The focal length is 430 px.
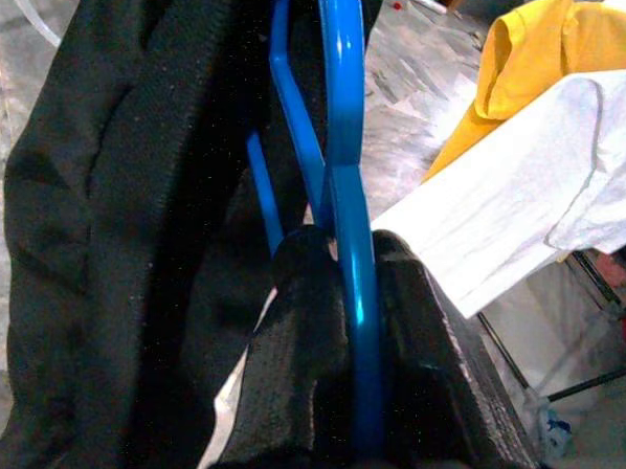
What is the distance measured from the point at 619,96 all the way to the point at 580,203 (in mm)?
166

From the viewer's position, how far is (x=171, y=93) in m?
0.097

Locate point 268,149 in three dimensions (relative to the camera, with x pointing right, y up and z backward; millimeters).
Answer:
(-13, 25, -125)

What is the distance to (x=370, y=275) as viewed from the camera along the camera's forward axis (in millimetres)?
67

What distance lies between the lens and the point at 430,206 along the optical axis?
0.664 metres

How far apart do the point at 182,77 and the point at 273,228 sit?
0.140 feet

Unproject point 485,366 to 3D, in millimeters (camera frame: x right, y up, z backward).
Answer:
(24, -19, -60)

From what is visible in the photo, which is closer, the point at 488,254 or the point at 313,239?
the point at 313,239

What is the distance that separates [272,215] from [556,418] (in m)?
1.232

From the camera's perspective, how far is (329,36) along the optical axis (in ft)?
0.222

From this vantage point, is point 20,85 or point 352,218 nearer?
point 352,218

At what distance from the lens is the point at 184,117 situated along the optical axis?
0.315 feet

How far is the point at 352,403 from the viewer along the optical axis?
62mm

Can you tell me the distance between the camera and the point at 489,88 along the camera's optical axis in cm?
55.0

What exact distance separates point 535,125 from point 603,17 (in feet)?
0.425

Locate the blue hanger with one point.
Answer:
(343, 141)

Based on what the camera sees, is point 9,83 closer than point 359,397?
No

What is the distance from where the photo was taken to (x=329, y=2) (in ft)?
0.220
